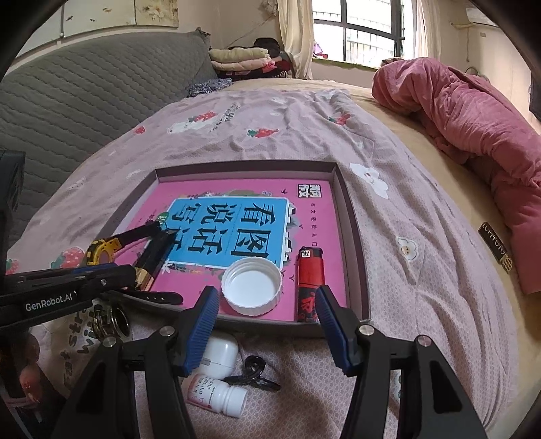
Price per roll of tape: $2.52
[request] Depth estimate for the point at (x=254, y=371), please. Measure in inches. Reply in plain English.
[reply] The distance from the camera to the point at (x=254, y=371) comes out to 5.0 inches.
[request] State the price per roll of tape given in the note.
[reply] $2.52 per roll
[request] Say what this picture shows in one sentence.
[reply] The picture shows a bed with an open pink-lined box of small items on it, seen from behind black gripper fingers.
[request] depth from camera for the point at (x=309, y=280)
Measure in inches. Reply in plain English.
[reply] Relative to the camera, the point at (x=309, y=280) sits at a depth of 6.5 inches.
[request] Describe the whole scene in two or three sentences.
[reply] A shallow box with a pink inside and dark edges sits on a bed covered with a pale patterned sheet, holding a tape measure, a round white object and a red and black item. Several small objects lie on the sheet in front of it, near black gripper fingers. Behind are a grey padded headboard, a stack of folded fabric, a pink blanket and a bright window.
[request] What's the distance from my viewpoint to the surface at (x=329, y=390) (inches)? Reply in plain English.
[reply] The distance from the camera to the surface at (x=329, y=390) is 4.6 inches.
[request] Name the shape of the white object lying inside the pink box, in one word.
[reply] Round
